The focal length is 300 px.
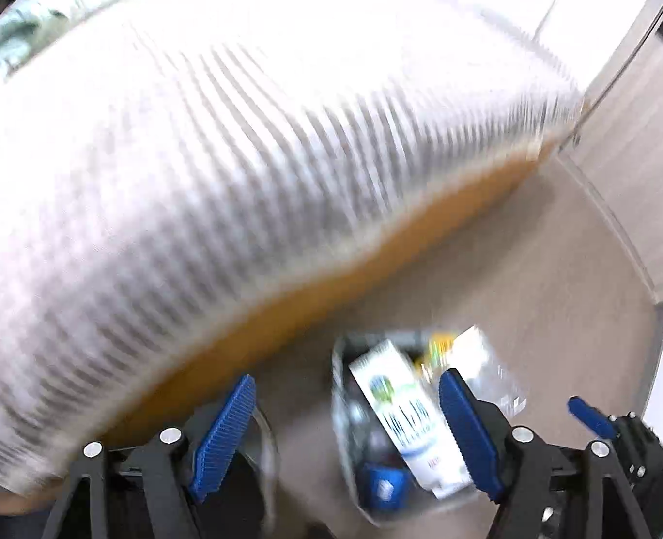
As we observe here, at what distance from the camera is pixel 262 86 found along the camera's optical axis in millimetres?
179

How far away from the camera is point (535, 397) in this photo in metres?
0.525

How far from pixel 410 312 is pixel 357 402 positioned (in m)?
0.231

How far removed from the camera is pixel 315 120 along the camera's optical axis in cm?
16.6

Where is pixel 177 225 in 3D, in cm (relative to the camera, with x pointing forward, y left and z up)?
(13.2, 7.5, 2.3)

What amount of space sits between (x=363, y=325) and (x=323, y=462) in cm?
27.2

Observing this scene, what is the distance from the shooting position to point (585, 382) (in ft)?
1.797

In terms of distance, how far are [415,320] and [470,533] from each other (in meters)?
0.513

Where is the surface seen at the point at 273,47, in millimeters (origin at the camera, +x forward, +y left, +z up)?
(214, 55, 204)

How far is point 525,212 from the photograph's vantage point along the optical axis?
0.773m

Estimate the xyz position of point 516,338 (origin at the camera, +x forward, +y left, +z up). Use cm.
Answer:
(58.8, -43.2, -15.2)

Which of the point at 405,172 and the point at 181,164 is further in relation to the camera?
the point at 405,172

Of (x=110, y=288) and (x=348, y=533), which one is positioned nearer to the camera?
(x=110, y=288)

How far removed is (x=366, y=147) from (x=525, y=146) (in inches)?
9.96

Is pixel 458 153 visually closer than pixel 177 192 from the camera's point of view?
No

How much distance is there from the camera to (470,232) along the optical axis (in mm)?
698

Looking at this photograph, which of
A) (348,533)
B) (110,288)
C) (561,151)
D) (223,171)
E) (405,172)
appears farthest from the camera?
(561,151)

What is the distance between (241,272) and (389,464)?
421 mm

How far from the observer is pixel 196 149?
147 millimetres

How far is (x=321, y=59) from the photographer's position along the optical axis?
0.208 meters

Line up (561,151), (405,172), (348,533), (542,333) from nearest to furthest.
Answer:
(405,172) → (348,533) → (542,333) → (561,151)

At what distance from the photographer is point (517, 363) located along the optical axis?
55.9cm
